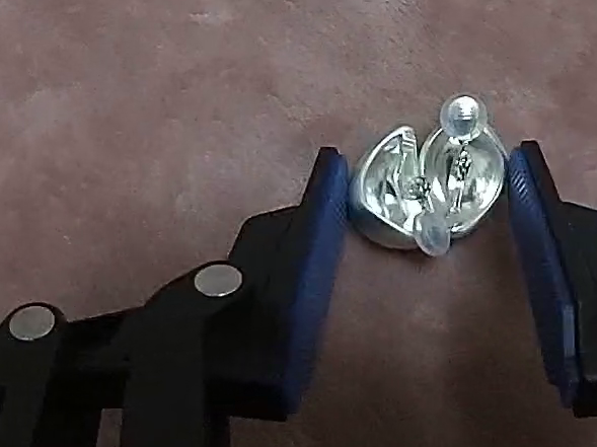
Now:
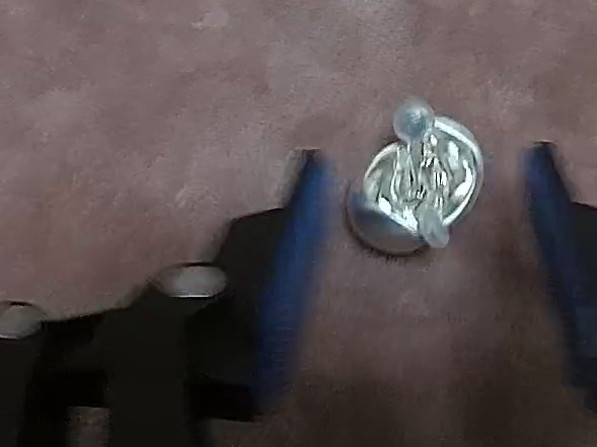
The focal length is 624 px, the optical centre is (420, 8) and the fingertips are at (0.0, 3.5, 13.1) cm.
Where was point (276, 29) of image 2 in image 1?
[281, 25]
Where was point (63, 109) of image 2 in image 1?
[53, 112]
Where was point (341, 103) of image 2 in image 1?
[349, 104]
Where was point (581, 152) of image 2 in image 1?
out of view
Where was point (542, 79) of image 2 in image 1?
[563, 81]
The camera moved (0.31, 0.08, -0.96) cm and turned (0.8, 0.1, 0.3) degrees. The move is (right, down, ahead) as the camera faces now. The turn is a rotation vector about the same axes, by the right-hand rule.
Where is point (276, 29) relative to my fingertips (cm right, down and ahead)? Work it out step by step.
In image 1: (281, 25)
Lens distortion: small
Corrected for the turn = (281, 25) rotated by (-0.8, -0.1, -0.3) degrees = (280, 34)
Disparity in y = 34 - 29 = 5 px, too small to triangulate
Depth ≈ 14.1 cm
Right of the camera = (x - centre x) * depth / focal length = (276 - 420) * 14.1 / 624 = -3.3 cm
Down from the camera = (y - centre y) * depth / focal length = (29 - 8) * 14.1 / 624 = 0.5 cm
From the fingertips = (right, down, depth) - fingertips = (-3.3, 0.5, 14.1) - (0.0, 3.5, 13.1) = (-3.3, -3.0, 1.0) cm
Between the fingers? no
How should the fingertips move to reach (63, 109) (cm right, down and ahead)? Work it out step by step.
In image 1: (53, 112)
Lens distortion: large, but it has little effect on this depth
Corrected for the turn = (53, 112) rotated by (-0.8, -0.1, -0.3) degrees = (51, 123)
Disparity in y = 123 - 109 = 14 px
Pixels from centre = 123 - 8 = 115 px
Depth = (focal length * move down - pixels from centre * move ahead) / disparity = (624 * 0.08 - 115 * (-0.96)) / 14 = (49.92 - (-110.4)) / 14 = 160.32 / 14 = 11.5 cm
Right of the camera ≈ -7.6 cm
Down from the camera ≈ 2.1 cm
From the fingertips = (right, down, depth) - fingertips = (-7.6, 2.1, 11.5) - (0.0, 3.5, 13.1) = (-7.6, -1.4, -1.6) cm
Between the fingers? no
